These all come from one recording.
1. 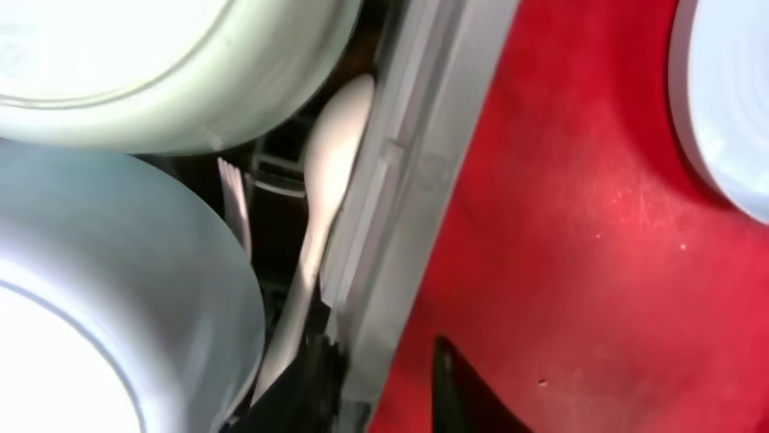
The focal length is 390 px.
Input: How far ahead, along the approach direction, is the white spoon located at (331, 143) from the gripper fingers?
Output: 51 mm
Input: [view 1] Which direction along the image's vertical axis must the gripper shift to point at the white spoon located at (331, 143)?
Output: up
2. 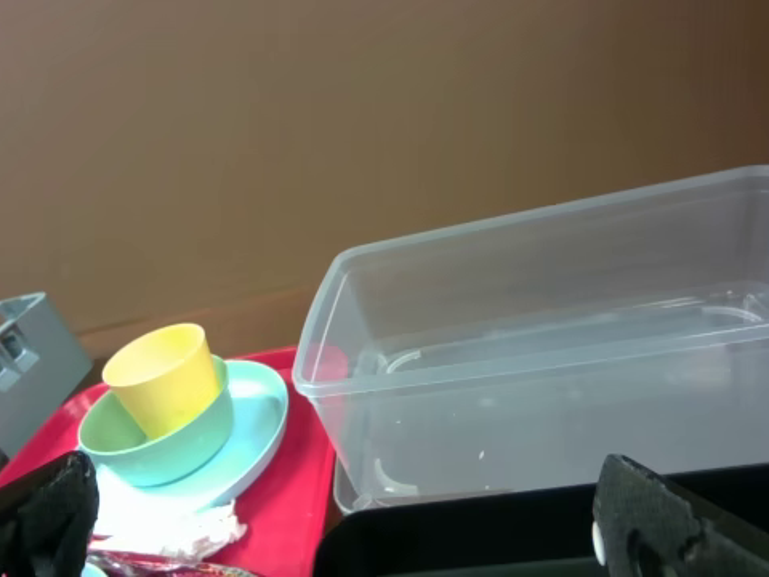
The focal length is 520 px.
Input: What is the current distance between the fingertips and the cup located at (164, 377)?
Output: 282 mm
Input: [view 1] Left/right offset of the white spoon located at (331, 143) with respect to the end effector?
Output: left by 17 mm
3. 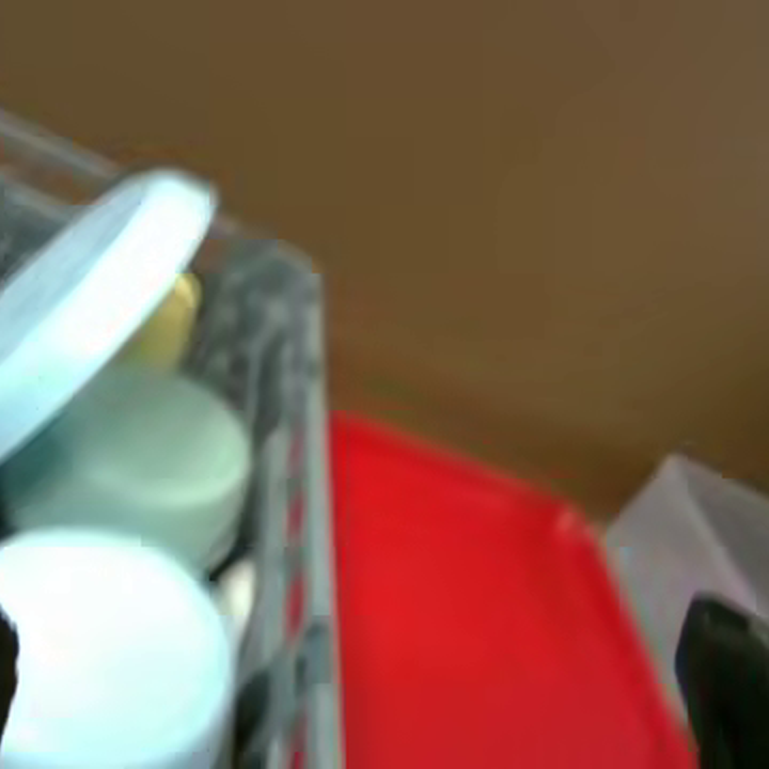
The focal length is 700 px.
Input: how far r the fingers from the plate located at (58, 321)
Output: 182 mm
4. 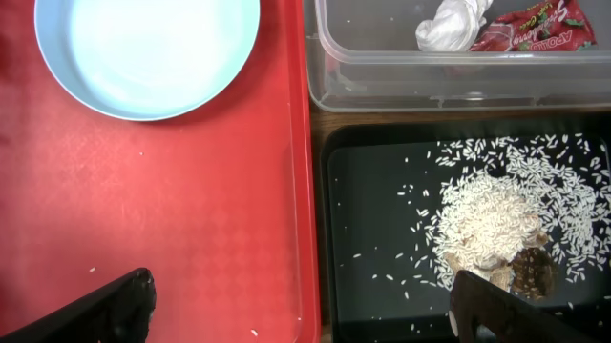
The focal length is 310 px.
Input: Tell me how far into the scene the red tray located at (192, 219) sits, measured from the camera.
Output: 258 mm
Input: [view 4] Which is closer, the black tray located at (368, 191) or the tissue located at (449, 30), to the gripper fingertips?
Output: the black tray
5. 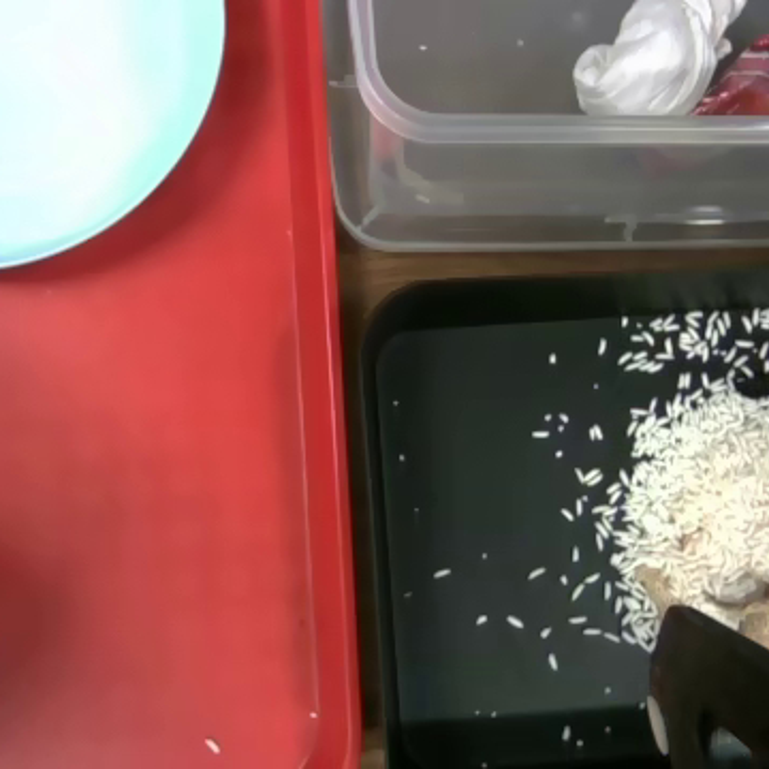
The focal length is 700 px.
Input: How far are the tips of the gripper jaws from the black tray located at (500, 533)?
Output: 179 mm
